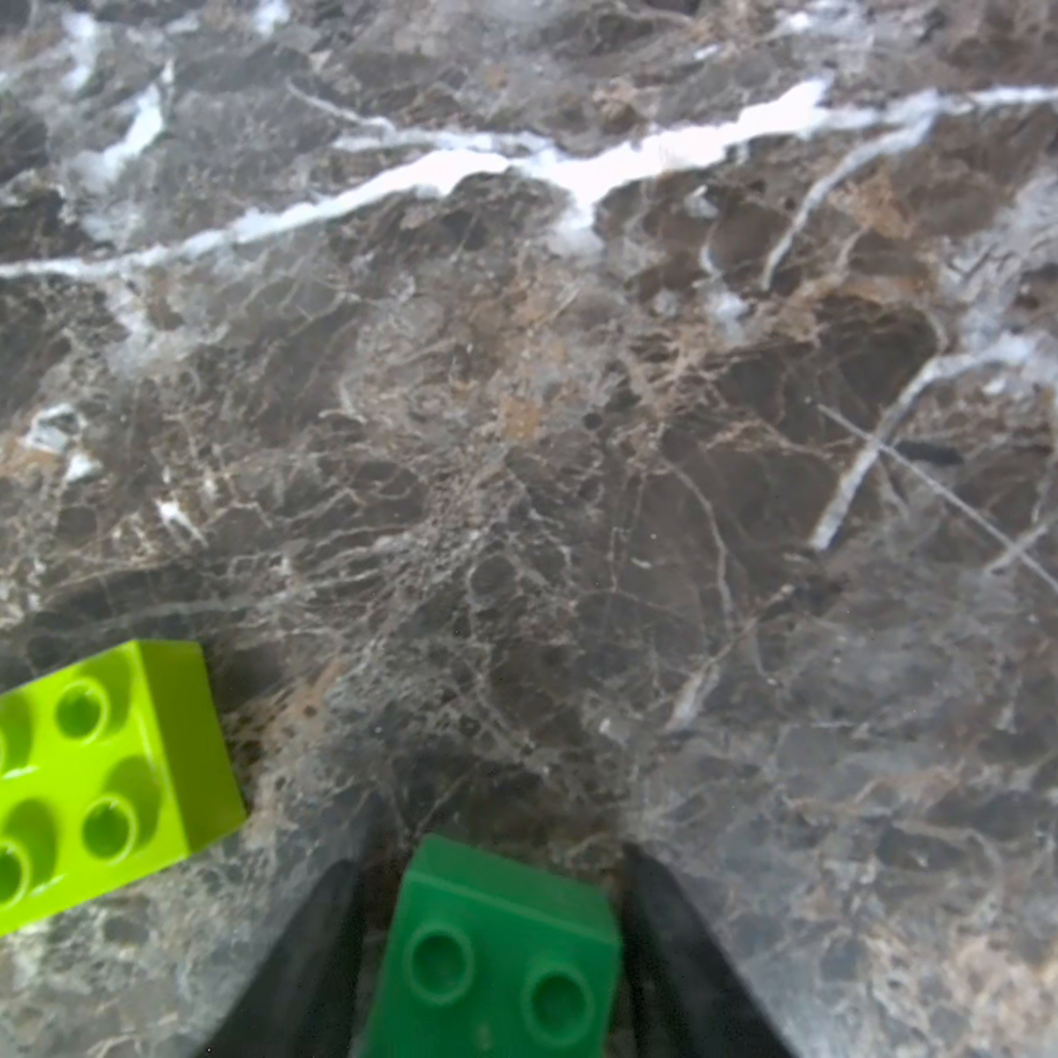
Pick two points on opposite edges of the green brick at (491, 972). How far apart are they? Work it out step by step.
Real size ≈ 3.2 cm
Endpoints: (385, 943), (614, 1007)
Size in pixels = √((614 − 385)² + (1007 − 943)²) = 238 px
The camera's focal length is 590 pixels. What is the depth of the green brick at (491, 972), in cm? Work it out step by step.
Depth = focal length × real size / size in pixels = 590 × 3.2 / 238 = 7.9 cm
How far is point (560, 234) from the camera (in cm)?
12.0
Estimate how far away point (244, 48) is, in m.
0.132
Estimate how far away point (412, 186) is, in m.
0.124
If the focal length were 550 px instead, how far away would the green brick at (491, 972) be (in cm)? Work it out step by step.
Depth = focal length × real size / size in pixels = 550 × 3.2 / 238 = 7.4 cm
